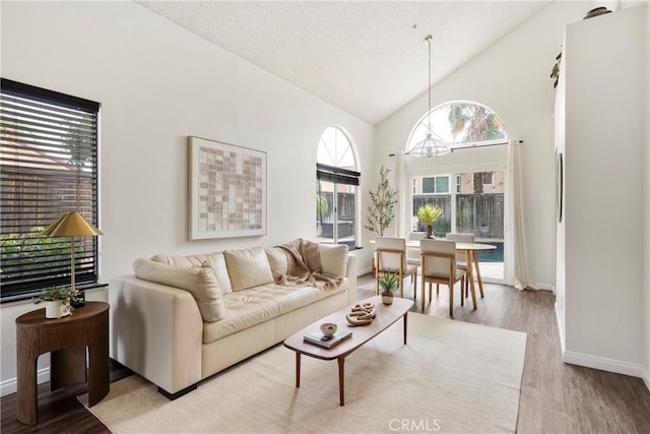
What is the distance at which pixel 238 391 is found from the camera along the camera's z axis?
2164mm

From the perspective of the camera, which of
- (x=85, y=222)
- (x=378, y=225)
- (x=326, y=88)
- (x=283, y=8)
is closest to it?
(x=85, y=222)

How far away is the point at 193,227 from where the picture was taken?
10.5 feet

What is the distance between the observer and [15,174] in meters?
2.16

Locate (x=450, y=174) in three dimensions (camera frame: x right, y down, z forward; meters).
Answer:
(2.29, -0.78, 5.83)

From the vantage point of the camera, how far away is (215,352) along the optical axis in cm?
230

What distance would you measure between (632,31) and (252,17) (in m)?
3.22

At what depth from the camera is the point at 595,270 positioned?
98.8 inches

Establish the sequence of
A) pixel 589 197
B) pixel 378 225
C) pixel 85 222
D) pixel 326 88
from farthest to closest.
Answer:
pixel 378 225, pixel 326 88, pixel 589 197, pixel 85 222

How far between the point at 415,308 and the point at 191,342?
9.09 feet

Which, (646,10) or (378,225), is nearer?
(646,10)

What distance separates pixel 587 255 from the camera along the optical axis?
254 cm

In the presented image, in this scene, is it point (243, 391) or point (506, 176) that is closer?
point (243, 391)

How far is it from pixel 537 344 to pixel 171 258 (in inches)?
136

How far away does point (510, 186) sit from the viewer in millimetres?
5105

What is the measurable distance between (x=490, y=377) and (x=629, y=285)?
50.2 inches

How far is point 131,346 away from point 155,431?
0.79m

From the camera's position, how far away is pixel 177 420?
6.12 ft

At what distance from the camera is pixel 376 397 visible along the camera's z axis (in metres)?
2.08

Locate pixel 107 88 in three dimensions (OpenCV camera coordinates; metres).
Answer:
(-1.78, -1.04, 2.60)

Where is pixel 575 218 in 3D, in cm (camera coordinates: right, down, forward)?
(203, 1, 259)

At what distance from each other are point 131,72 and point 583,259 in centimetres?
407

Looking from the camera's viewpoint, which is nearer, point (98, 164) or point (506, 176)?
point (98, 164)
